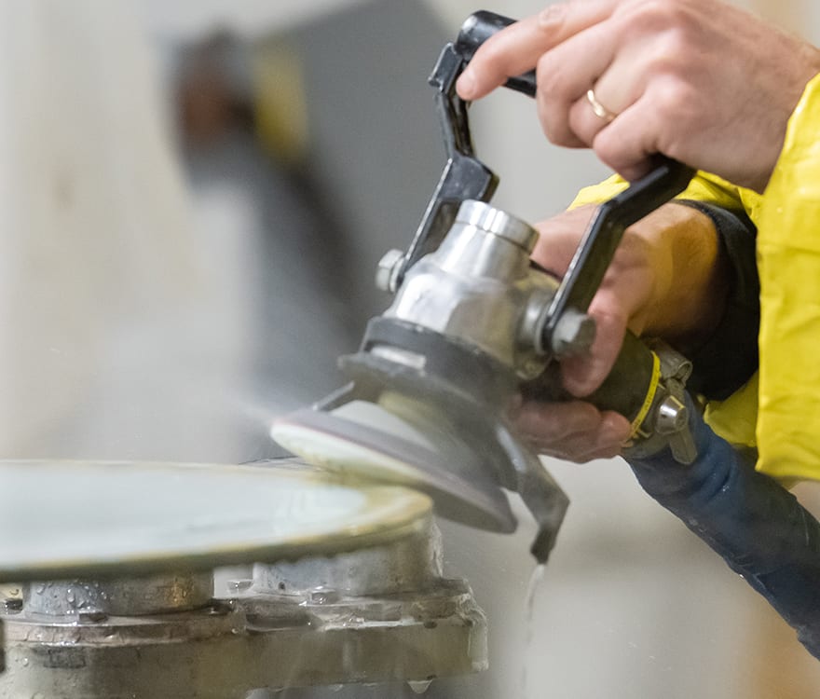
how long the polishing pad in real life
[millimetres] A rough figure will do. Digits only.
115
How much jaw opening does the black handle grip at (614, 388) require (millimetres)? A rough figure will do. Digits only.
44
Do you think the black handle grip at (614, 388) or the polishing pad is closer to the camera?
polishing pad
